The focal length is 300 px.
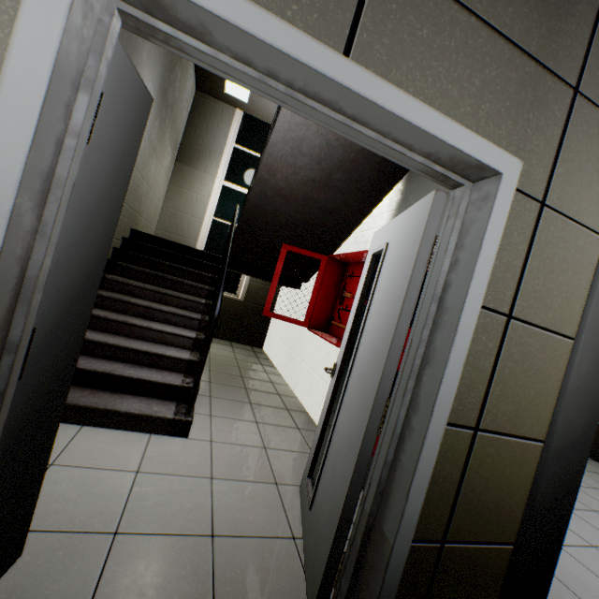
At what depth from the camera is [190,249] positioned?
4984 mm

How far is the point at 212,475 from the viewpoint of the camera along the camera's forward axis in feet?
7.24

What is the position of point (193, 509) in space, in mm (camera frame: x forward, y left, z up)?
(1848, 655, -1296)

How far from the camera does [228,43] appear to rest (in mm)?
885

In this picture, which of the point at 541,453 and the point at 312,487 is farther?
the point at 312,487

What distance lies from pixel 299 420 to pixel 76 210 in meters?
3.27

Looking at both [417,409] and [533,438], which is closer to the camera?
[417,409]

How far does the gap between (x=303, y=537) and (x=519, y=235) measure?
80.1 inches

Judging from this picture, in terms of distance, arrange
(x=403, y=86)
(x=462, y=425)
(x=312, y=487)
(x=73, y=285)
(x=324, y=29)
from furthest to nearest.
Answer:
1. (x=312, y=487)
2. (x=462, y=425)
3. (x=73, y=285)
4. (x=403, y=86)
5. (x=324, y=29)

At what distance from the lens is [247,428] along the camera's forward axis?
122 inches

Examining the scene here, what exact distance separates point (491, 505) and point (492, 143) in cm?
155

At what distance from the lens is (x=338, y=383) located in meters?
2.14

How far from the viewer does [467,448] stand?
1271 mm

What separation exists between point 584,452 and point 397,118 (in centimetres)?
177

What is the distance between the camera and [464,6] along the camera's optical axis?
1080mm

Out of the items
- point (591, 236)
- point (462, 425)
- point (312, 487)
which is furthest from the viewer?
point (312, 487)

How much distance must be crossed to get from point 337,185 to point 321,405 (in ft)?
8.77

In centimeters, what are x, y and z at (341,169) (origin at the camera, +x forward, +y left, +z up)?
(335, -47, 145)

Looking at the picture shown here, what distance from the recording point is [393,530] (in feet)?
3.77

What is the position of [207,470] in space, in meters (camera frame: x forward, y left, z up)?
(2.25, 0.69, -1.28)

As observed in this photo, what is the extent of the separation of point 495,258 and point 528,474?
1029mm

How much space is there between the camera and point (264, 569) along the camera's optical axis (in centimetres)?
159

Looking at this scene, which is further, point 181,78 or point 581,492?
point 181,78
